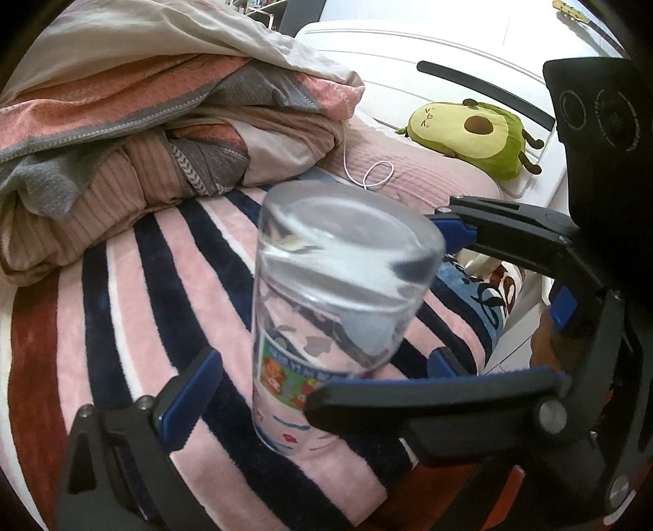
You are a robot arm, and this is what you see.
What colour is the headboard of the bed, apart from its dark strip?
White
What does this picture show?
A clear cup with a colourful printed design is held between black and blue gripper jaws above a bed with striped bedding, a heap of blankets and an avocado plush toy.
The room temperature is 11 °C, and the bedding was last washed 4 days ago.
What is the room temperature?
11 °C
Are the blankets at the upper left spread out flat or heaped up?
Heaped up
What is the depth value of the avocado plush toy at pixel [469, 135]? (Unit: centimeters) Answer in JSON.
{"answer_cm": 49.7}
